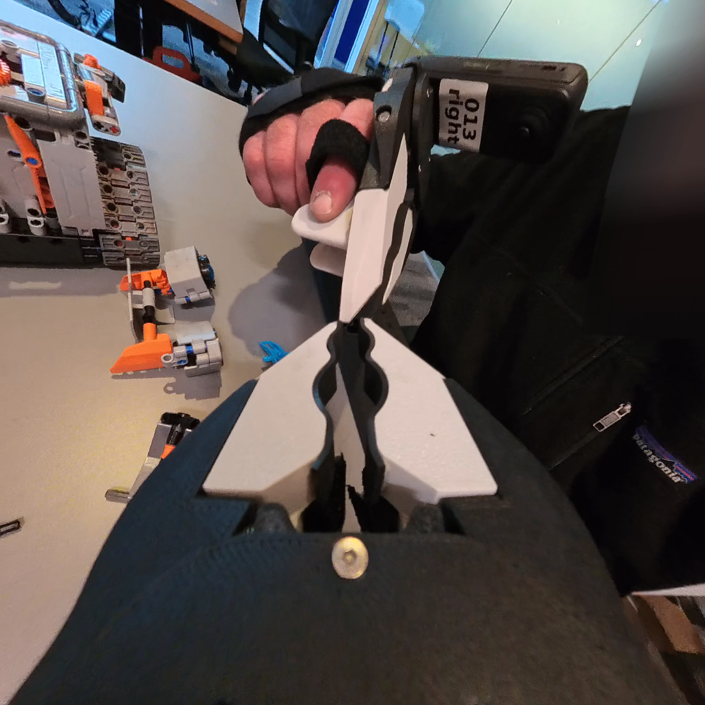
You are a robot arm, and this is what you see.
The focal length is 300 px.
Is the point at <586, 429> more distant from the camera than 6 in?
Yes.
What's the range from the camera to the point at <150, 122>?
About 15.4 in.
Which of the point at <462, 480> and the point at <9, 216> is the camera farther from?
The point at <9, 216>.
